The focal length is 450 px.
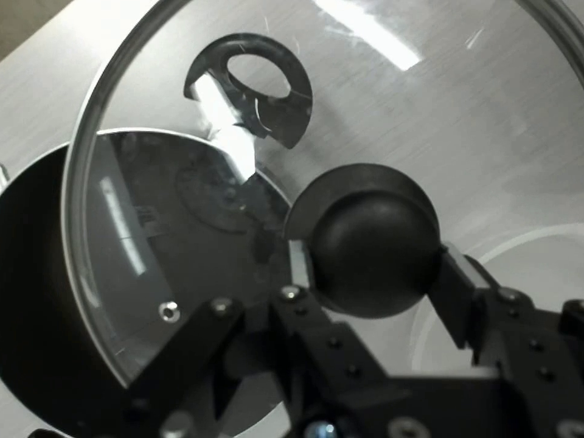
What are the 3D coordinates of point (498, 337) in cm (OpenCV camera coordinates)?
(4.9, 2.8, 10.6)

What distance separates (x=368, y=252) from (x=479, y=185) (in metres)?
0.304

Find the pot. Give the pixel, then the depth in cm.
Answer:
(30,292), 33.4 cm

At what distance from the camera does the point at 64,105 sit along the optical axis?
378mm

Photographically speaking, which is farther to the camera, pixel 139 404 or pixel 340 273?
pixel 340 273

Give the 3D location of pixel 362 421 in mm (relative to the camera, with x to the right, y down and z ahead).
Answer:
(12, 34, 74)

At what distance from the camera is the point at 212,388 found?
3.80 inches

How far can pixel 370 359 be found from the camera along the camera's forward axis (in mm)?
93

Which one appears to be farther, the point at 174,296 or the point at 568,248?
the point at 568,248

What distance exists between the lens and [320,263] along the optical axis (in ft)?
0.476

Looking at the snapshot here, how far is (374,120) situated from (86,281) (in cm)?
28.0

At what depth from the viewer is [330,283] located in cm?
14.5

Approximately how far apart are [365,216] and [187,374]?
74 millimetres

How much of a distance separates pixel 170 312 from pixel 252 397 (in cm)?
16.8

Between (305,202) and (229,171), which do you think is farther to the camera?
(229,171)

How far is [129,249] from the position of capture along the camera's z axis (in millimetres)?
191

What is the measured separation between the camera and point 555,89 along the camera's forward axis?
39.0cm

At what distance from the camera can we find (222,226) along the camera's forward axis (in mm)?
190
